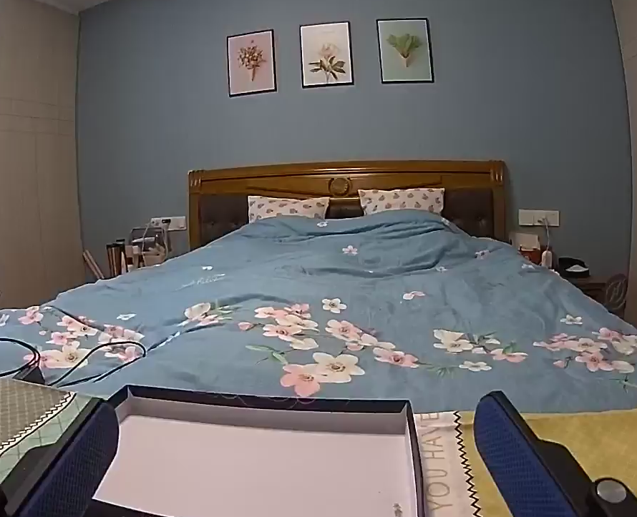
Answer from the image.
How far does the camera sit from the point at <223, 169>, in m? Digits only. 2.55
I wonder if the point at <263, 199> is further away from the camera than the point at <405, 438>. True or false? True.
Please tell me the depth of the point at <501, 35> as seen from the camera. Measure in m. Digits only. 2.17
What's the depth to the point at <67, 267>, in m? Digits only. 2.68
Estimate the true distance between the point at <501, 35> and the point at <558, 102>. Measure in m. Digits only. 0.51
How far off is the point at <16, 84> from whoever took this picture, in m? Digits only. 2.12
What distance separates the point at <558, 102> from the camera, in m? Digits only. 2.17
